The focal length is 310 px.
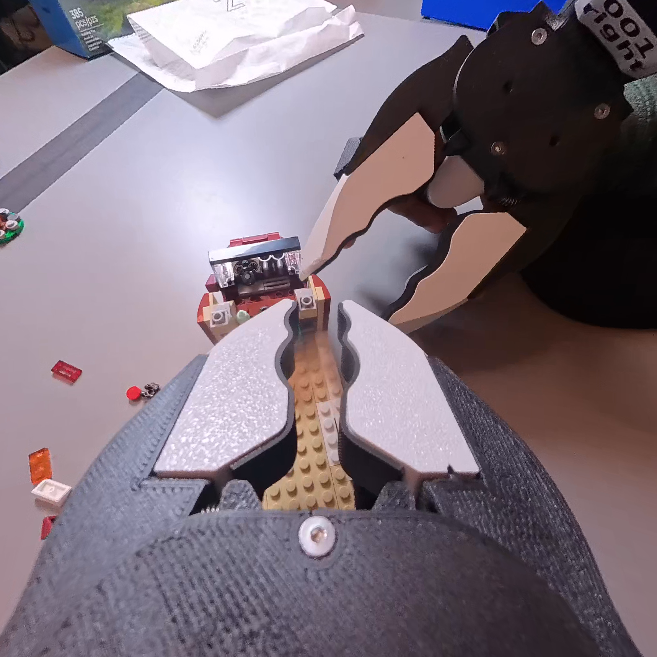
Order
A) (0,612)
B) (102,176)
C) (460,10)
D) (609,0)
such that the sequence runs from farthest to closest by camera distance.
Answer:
(460,10)
(102,176)
(0,612)
(609,0)

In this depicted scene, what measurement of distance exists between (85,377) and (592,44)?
29.9cm

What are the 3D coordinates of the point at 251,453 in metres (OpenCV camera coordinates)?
(-0.017, 0.027, 0.066)

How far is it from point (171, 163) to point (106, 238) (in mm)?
100

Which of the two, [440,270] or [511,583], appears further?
[440,270]

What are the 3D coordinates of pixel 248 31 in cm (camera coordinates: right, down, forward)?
(-9.1, -33.2, 33.8)

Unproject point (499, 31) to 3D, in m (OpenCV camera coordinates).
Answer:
(0.069, -0.121, 0.126)

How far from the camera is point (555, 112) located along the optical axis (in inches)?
5.21

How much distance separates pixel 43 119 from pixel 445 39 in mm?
496

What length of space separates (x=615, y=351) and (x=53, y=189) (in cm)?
45.5

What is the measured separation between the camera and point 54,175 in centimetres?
27.1

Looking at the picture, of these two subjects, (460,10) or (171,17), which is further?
(460,10)

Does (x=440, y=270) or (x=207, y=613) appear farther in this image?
(x=440, y=270)

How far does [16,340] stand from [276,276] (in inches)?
7.13

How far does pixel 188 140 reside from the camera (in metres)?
0.299

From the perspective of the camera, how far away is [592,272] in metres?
0.214

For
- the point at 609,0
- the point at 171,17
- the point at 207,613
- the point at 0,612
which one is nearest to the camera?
the point at 207,613

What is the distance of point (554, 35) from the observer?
12.6cm

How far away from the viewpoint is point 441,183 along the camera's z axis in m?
0.164

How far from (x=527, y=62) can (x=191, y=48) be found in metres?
0.362

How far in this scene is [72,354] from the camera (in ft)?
0.636

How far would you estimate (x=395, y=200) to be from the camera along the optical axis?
153 millimetres

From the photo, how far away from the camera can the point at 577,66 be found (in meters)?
0.128
